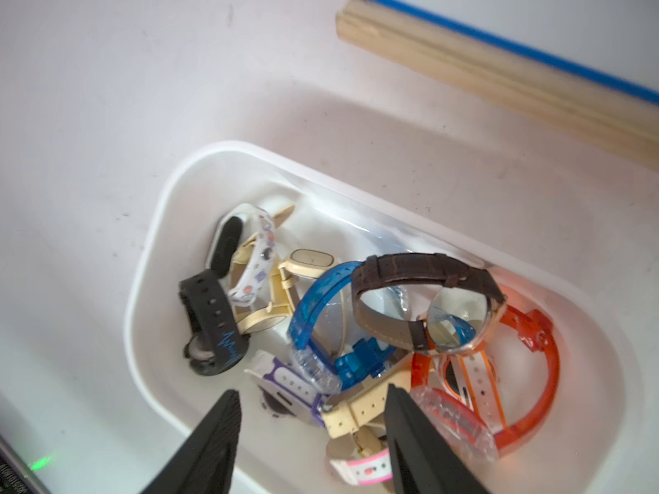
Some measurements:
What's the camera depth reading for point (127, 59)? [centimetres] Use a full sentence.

The scene depth at point (127, 59) is 24.4 centimetres.

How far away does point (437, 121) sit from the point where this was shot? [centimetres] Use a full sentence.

The camera's distance to point (437, 121) comes out to 18.3 centimetres.

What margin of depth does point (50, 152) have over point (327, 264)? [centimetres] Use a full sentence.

Point (50, 152) is farther from the camera than point (327, 264) by 9.6 centimetres.

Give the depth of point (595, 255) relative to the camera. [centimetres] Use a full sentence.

Point (595, 255) is at a depth of 16.8 centimetres.

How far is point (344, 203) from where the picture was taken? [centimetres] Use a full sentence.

In this image, the depth of point (344, 203) is roughly 19.7 centimetres.

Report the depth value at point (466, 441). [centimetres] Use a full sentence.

Relative to the camera, point (466, 441) sits at a depth of 13.3 centimetres.

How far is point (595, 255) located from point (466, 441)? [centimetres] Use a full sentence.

The direct distance between point (595, 255) and point (466, 441) works out to 12.6 centimetres.

